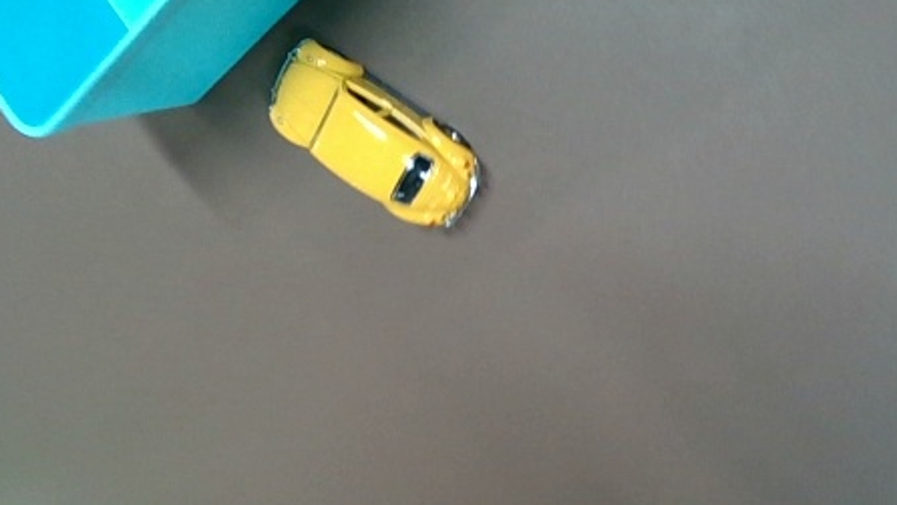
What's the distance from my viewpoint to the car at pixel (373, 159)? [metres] Roughly 0.352 m.
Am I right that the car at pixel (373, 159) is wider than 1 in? Yes.
